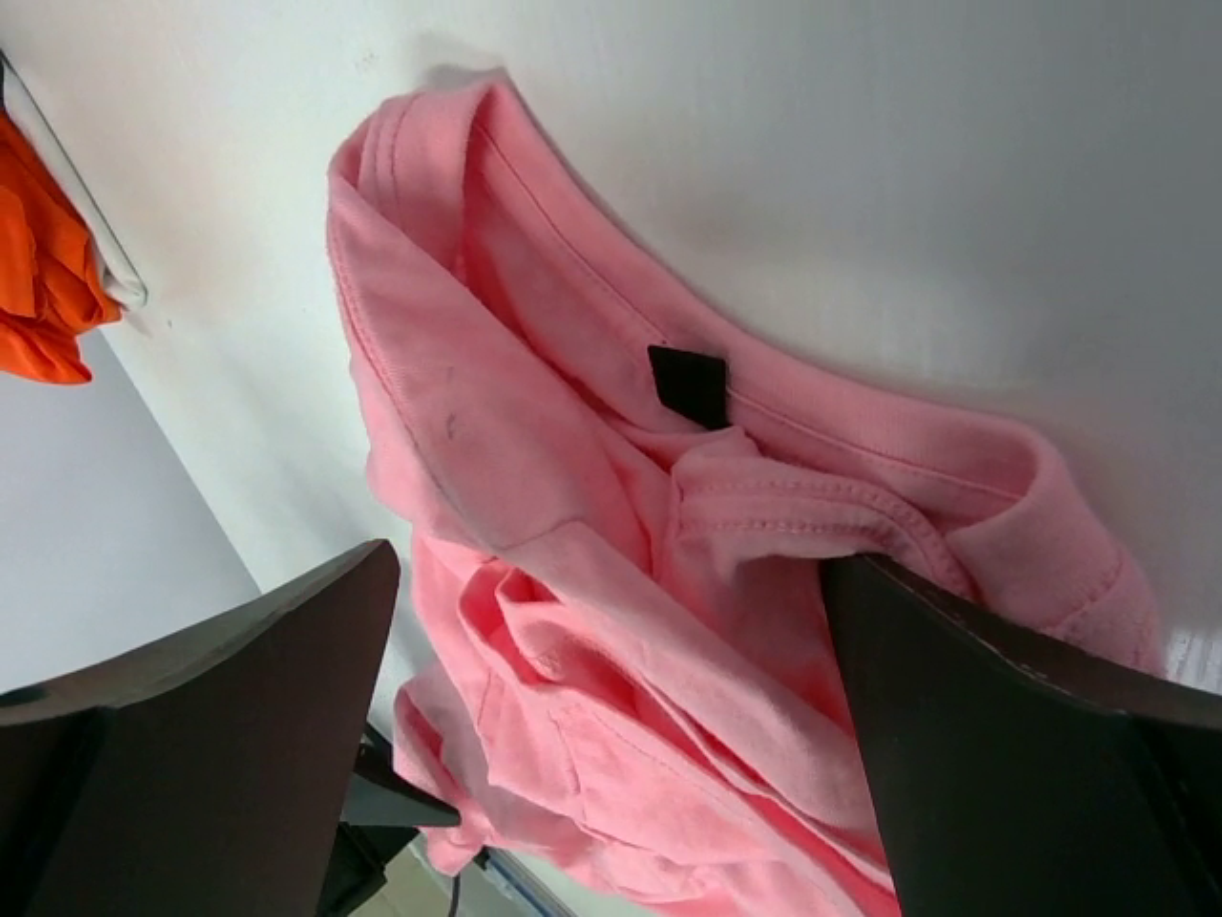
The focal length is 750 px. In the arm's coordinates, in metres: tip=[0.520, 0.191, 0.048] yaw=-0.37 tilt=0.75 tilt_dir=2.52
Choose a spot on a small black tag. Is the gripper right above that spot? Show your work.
Small black tag: pixel (688, 379)
Spot straight below the gripper: (606, 556)
Error right in the picture ≈ -0.002 m
Error up in the picture ≈ 0.029 m
Picture right, in the arm's axes = (cos(yaw), sin(yaw)) = (cos(-0.37), sin(-0.37)) = (0.932, -0.362)
Picture up, in the arm's axes = (-sin(yaw), cos(yaw)) = (0.362, 0.932)
Move = error right * picture right + error up * picture up = -0.002 * (0.932, -0.362) + 0.029 * (0.362, 0.932) = (0.009, 0.028) m
Target = tip + move = (0.520, 0.191) + (0.009, 0.028) = (0.529, 0.219) m
Length of the move = sqrt(0.009^2 + 0.028^2) = 0.029 m
Lined up (within 0.02 m)? 0.029 >= 0.02, so no
